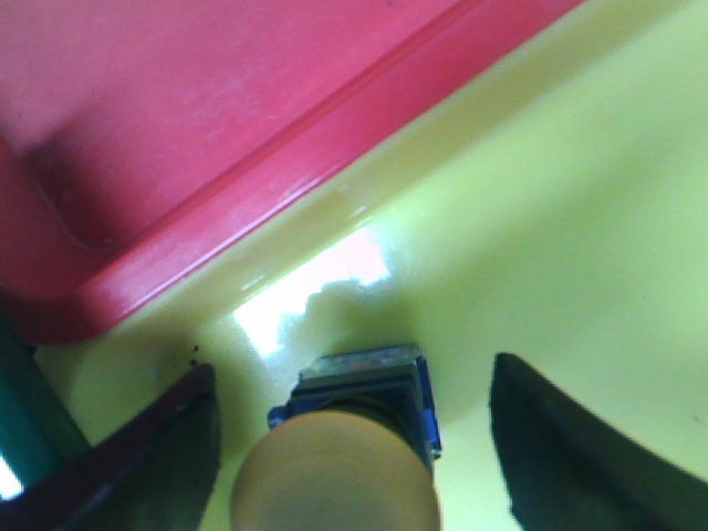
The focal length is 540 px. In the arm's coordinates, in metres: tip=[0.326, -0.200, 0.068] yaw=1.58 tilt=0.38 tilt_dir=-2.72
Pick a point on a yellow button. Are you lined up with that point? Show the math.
Yellow button: at (335, 470)
Going straight down, the gripper lands at: (360, 401)
Gap right in the image ≈ 0.001 m
Gap up in the image ≈ -0.002 m
Image right, in the arm's axes = (cos(yaw), sin(yaw)) = (cos(1.58), sin(1.58)) = (-0.009, 1.000)
Image up, in the arm's axes = (-sin(yaw), cos(yaw)) = (-1.000, -0.009)
Move = gap right * image right + gap up * image up = 0.001 * (-0.009, 1.000) + (-0.002) * (-1.000, -0.009) = (0.002, 0.001) m
Target = tip + move = (0.326, -0.200) + (0.002, 0.001) = (0.328, -0.199) m
Distance to move = sqrt(0.002^2 + 0.001^2) = 0.002 m
Lined up (within 0.02 m)? 0.002 < 0.02, so yes
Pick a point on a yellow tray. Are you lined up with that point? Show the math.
Yellow tray: at (553, 221)
Going straight down, the gripper lands at: (360, 401)
Gap right in the image ≈ 0.048 m
Gap up in the image ≈ 0.039 m
Image right, in the arm's axes = (cos(yaw), sin(yaw)) = (cos(1.58), sin(1.58)) = (-0.009, 1.000)
Image up, in the arm's axes = (-sin(yaw), cos(yaw)) = (-1.000, -0.009)
Move = gap right * image right + gap up * image up = 0.048 * (-0.009, 1.000) + 0.039 * (-1.000, -0.009) = (-0.039, 0.048) m
Target = tip + move = (0.326, -0.200) + (-0.039, 0.048) = (0.287, -0.152) m
Distance to move = sqrt((-0.039)^2 + 0.048^2) = 0.062 m
Lined up (within 0.02 m)? 0.062 >= 0.02, so no
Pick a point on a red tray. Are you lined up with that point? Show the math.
Red tray: at (221, 110)
Going straight down, the gripper lands at: (360, 401)
Gap right in the image ≈ -0.043 m
Gap up in the image ≈ 0.074 m
Image right, in the arm's axes = (cos(yaw), sin(yaw)) = (cos(1.58), sin(1.58)) = (-0.009, 1.000)
Image up, in the arm's axes = (-sin(yaw), cos(yaw)) = (-1.000, -0.009)
Move = gap right * image right + gap up * image up = -0.043 * (-0.009, 1.000) + 0.074 * (-1.000, -0.009) = (-0.074, -0.044) m
Target = tip + move = (0.326, -0.200) + (-0.074, -0.044) = (0.252, -0.244) m
Distance to move = sqrt((-0.074)^2 + (-0.044)^2) = 0.086 m
Lined up (within 0.02 m)? 0.086 >= 0.02, so no
